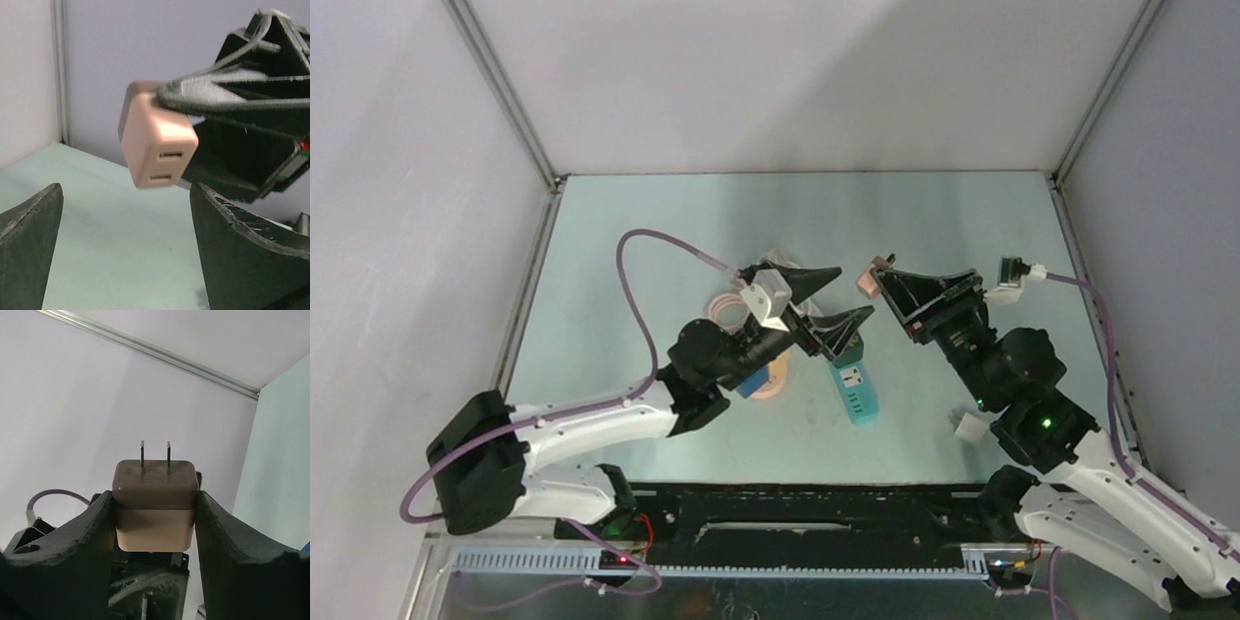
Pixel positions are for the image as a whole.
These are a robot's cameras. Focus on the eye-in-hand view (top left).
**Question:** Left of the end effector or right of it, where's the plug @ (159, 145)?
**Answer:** Pretty sure it's right.

